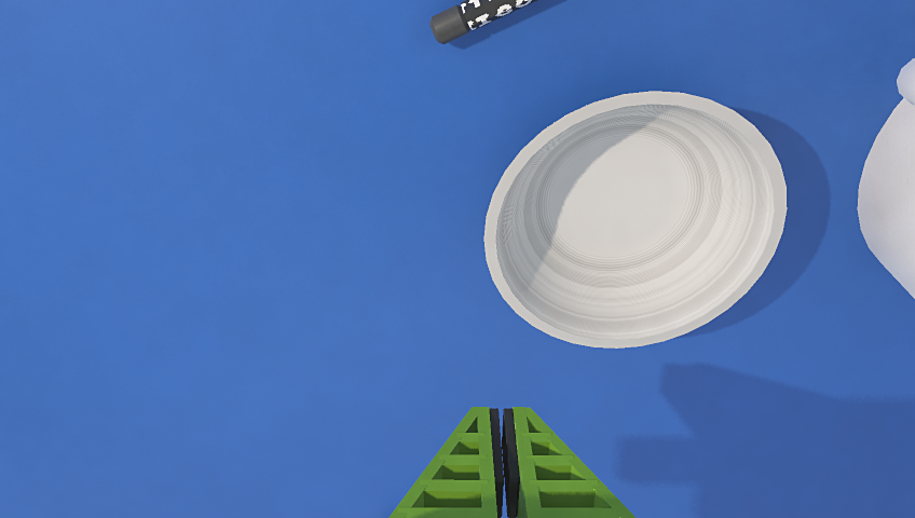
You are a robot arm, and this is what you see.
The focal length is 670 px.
[request] how far ahead along the gripper direction is the bowl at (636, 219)
[reply] 2.3 in
[request] how far ahead along the gripper direction is the surface at (863, 125)
[reply] 2.4 in
[request] how far ahead along the gripper direction is the surface at (527, 245)
[reply] 2.1 in
[request] how far ahead along the gripper direction is the surface at (600, 8)
[reply] 2.3 in
[request] Find the gripper-frame vertical offset from the pointing axis to the bowl.
[reply] up 0.9 in
[request] Side offset from my fingertips to the bowl?
[reply] right 1.6 in
